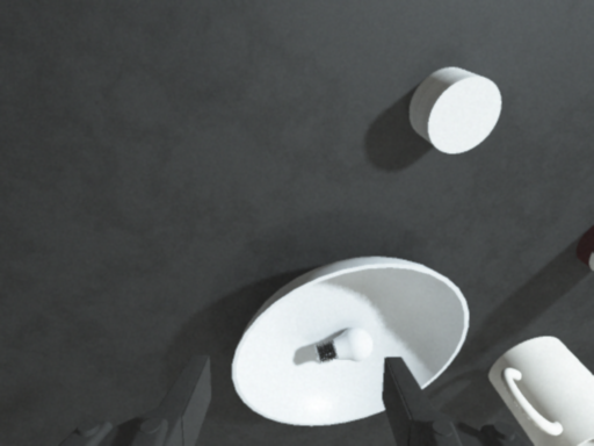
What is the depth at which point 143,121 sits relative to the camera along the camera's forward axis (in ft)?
0.663

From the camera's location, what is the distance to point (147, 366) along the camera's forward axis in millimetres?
311

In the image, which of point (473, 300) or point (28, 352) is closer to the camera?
point (28, 352)

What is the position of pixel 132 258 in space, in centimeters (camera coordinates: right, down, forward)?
(-11.1, 2.4, 24.9)

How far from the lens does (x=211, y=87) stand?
0.199 metres

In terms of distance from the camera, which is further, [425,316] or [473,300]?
[473,300]

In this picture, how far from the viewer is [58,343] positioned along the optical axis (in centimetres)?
27.8

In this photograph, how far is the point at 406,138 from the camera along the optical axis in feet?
0.786

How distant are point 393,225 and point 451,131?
86 millimetres

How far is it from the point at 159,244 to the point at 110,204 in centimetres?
4.0

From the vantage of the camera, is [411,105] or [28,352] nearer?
[411,105]

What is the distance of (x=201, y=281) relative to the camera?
0.892 feet

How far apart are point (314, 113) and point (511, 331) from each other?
32.9 cm

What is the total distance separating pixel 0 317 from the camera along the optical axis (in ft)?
0.837

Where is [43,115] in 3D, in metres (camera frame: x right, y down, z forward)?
(-0.131, -0.056, 0.191)

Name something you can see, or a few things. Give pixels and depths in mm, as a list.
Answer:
- bowl (323,315): 312 mm
- bulb (346,346): 308 mm
- mug (547,393): 366 mm
- cylinder (455,109): 207 mm

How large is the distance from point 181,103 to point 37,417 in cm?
30.8

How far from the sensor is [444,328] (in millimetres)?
308
